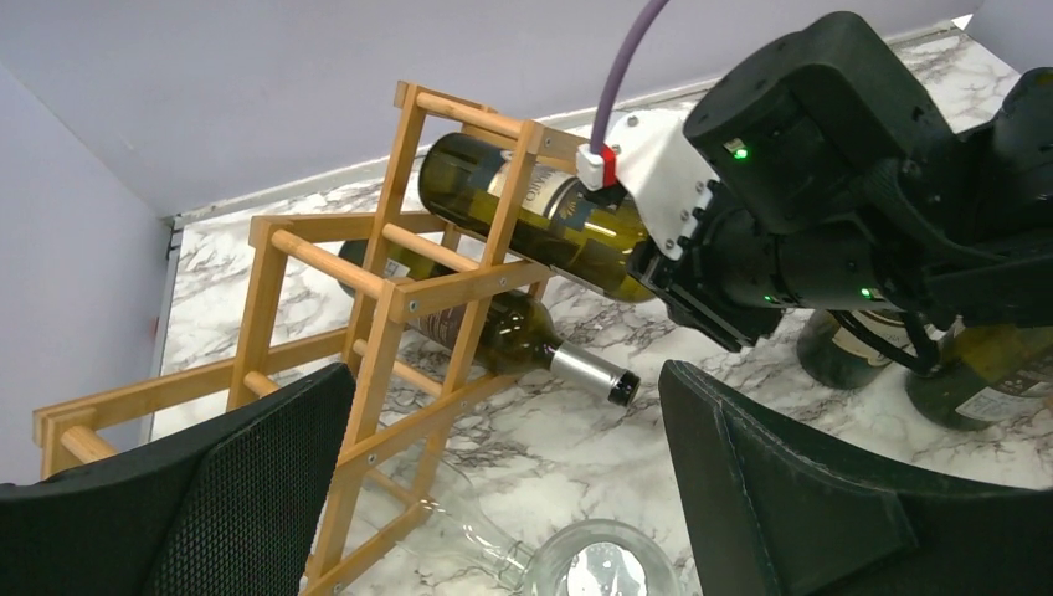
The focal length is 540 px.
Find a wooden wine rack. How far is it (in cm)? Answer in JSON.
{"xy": [393, 301], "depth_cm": 29.9}
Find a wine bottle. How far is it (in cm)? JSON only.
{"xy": [989, 385], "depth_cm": 39.3}
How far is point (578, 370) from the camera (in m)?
0.425
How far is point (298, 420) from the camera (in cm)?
11.4
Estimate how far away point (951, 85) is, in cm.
69.6
